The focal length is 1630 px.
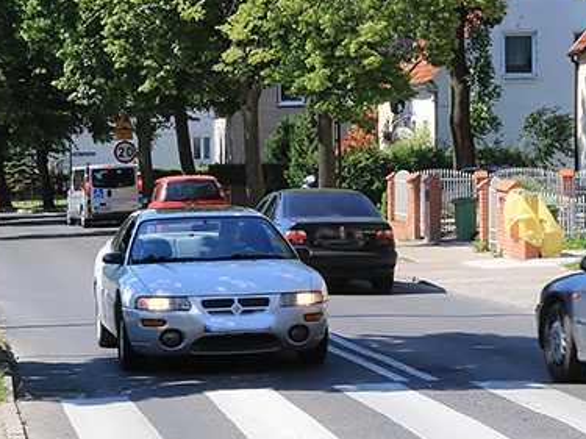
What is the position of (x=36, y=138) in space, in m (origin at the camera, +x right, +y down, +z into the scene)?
(-10.62, -3.37, 67.83)

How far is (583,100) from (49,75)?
2604 cm

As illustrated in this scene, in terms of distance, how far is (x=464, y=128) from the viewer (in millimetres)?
43381

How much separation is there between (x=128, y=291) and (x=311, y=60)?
21.1m

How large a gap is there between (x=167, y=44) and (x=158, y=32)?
1.59ft

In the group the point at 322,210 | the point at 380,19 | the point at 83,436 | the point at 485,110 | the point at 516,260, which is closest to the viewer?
the point at 83,436

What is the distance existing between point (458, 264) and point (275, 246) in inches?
531

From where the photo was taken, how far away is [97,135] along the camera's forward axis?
216 feet

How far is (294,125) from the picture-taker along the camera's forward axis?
6599cm

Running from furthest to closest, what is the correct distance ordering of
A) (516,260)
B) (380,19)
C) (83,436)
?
(380,19) > (516,260) > (83,436)

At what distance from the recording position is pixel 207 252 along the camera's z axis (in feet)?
51.9

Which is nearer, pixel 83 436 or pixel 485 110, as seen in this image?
pixel 83 436

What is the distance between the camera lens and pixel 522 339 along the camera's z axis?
1747cm

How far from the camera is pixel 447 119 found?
2207 inches

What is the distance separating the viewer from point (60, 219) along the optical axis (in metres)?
63.6

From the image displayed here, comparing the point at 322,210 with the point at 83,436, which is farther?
the point at 322,210

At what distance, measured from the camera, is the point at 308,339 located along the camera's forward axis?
14572 mm

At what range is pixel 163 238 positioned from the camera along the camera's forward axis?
627 inches

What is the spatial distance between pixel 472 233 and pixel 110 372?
2201 cm

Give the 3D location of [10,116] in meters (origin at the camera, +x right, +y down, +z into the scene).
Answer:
(-11.04, -4.03, 63.87)

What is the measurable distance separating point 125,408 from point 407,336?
5.86m

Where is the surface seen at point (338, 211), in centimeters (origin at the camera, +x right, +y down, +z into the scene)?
(68, -12, 2457)

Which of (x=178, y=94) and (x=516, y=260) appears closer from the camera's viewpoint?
(x=516, y=260)
